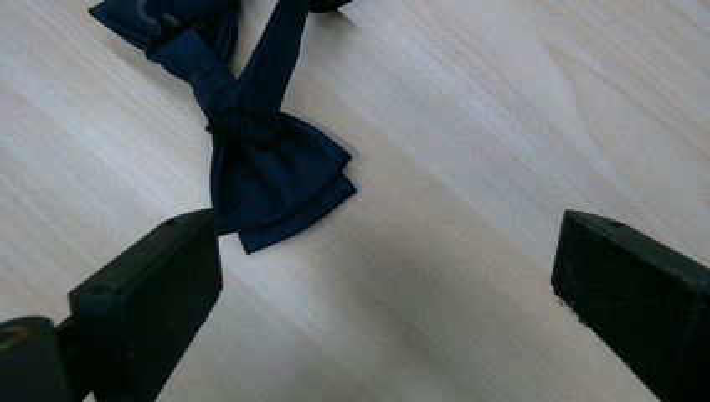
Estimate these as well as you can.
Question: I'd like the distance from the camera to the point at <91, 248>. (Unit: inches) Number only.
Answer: 5.7

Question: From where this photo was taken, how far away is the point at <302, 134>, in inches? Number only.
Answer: 5.3

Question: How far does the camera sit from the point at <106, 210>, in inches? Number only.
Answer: 5.7

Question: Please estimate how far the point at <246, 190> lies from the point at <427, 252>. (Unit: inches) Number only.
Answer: 2.9

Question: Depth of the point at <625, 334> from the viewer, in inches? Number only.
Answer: 2.8

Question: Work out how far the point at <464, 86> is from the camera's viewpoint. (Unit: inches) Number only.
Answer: 5.7

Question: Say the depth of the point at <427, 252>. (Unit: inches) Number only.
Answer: 5.7

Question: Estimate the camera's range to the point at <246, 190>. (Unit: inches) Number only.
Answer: 5.3

